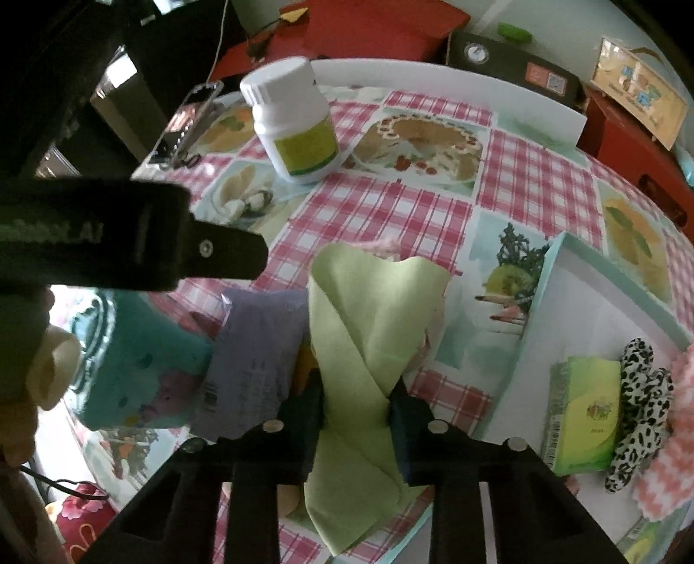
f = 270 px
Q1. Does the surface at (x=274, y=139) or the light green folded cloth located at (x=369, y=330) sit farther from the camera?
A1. the surface at (x=274, y=139)

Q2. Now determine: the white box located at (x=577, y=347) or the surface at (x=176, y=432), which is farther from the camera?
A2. the surface at (x=176, y=432)

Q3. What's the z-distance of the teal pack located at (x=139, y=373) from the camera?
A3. 0.091 metres

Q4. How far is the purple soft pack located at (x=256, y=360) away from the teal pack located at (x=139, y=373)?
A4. 0.065 metres

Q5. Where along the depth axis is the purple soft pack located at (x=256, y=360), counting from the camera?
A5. 0.137 metres

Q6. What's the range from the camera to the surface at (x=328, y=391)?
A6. 0.108 metres

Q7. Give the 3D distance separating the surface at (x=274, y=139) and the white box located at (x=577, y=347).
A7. 0.251 metres

